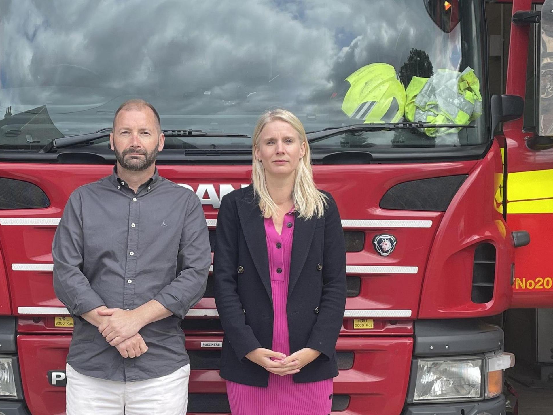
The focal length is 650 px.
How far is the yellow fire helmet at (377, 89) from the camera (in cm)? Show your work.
Edges: (343, 100), (406, 100)
True size ≈ 27.4 cm
Size in pixels = 406 - 343 = 63 px
Distance from the camera = focal length × true size / size in pixels = 650 × 27.4 / 63 = 282.7 cm
